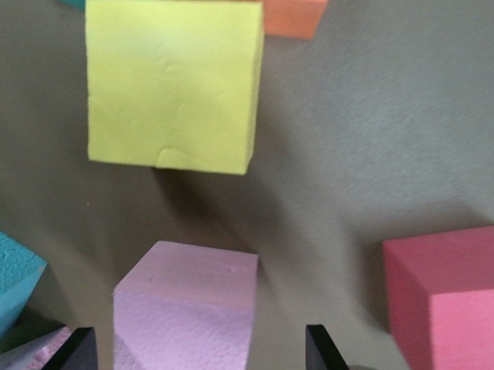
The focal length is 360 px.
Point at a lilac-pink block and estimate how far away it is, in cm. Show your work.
Pixel: (185, 302)
Opposite edges: (114, 321), (249, 340)
Size in the image = sqrt((249 - 114)**2 + (340 - 321)**2) = 136 px
True size ~ 5.5 cm
Depth = focal length * true size / size in the image = 360 * 5.5 / 136 = 14.6 cm
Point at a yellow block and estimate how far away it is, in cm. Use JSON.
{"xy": [174, 63], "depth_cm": 12.6}
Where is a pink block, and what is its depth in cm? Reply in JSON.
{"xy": [28, 357], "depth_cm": 20.0}
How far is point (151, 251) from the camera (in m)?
0.19
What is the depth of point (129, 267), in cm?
21.3
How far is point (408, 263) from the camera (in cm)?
16.2
